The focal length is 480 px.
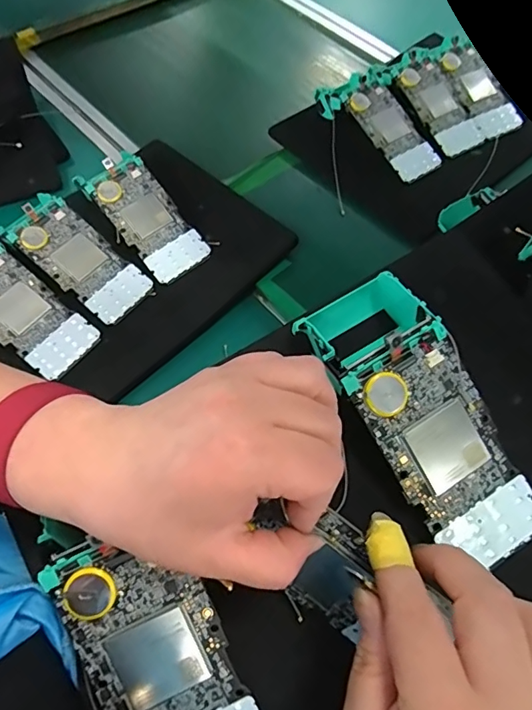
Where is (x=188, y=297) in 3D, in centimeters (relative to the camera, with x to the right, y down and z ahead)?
(-8.0, -6.0, 50.0)

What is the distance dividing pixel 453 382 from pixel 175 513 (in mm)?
175

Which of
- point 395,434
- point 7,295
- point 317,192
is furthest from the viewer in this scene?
point 317,192

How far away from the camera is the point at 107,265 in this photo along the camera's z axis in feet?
1.616

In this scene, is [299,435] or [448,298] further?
[448,298]

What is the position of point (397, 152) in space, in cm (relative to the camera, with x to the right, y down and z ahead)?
(15.9, -24.4, 58.0)

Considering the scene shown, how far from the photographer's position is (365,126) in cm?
58.1

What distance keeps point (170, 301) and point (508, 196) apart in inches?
13.59

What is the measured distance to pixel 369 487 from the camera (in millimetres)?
276

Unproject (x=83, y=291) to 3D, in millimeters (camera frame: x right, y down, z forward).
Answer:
(-181, -63, 479)

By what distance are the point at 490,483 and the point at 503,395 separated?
6.0 cm

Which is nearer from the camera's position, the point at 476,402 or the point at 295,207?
the point at 476,402

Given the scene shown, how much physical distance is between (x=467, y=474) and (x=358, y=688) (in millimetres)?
131

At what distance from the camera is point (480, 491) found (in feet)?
0.905

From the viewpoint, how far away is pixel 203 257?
515 millimetres

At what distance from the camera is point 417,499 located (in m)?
0.269

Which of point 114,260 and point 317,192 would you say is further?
point 317,192

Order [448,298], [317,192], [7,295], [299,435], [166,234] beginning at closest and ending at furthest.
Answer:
[299,435]
[448,298]
[7,295]
[166,234]
[317,192]

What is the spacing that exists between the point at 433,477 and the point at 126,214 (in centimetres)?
40.4

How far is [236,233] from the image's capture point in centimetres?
52.6

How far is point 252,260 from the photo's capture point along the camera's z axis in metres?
0.508

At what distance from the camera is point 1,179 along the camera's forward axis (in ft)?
1.834

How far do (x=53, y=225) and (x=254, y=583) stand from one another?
42.3 cm
